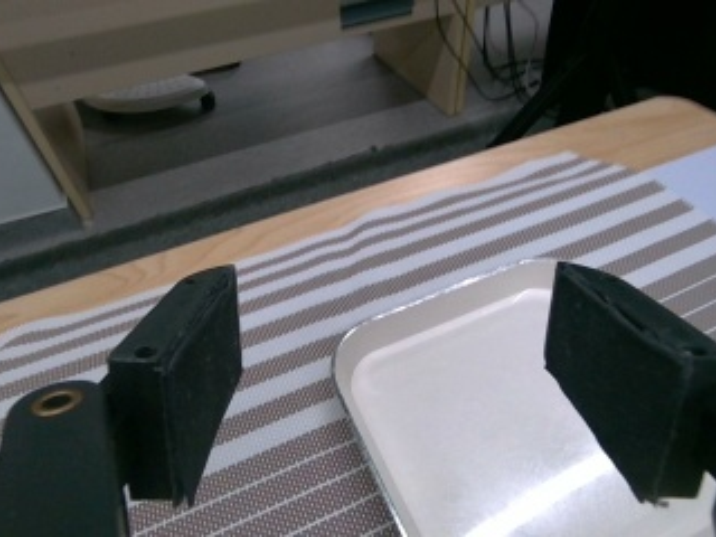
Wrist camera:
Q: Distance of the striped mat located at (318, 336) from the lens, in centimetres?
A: The striped mat located at (318, 336) sits about 26.0 centimetres away.
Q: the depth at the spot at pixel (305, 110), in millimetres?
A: 1651 millimetres from the camera.
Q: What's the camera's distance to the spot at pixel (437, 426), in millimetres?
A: Estimated at 222 millimetres.
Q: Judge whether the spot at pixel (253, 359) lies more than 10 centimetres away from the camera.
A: yes
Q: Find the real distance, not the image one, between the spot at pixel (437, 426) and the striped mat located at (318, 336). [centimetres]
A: Around 7.7 centimetres, point to point.
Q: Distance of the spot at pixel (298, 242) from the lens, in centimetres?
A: Around 34.0 centimetres.
